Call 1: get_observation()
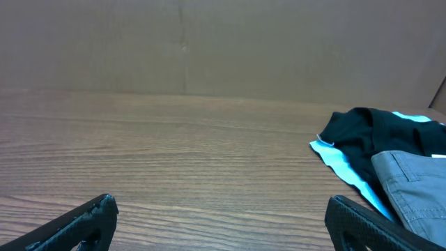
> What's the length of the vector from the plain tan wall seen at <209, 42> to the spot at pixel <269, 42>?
14.5cm
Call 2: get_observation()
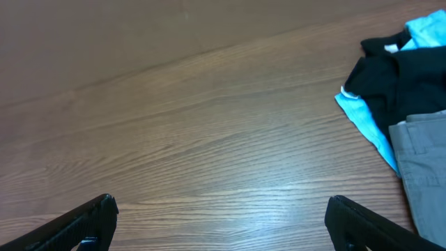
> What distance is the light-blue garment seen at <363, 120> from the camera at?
42.9cm
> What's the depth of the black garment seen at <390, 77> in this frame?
39.9cm
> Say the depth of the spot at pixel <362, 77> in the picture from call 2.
42.3cm
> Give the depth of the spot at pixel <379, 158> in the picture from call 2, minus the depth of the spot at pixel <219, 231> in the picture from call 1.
12.8cm
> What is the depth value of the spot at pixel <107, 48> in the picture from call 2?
56.9cm
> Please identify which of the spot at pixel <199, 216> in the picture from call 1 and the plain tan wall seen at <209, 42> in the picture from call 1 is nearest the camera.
the spot at pixel <199, 216> in the picture from call 1
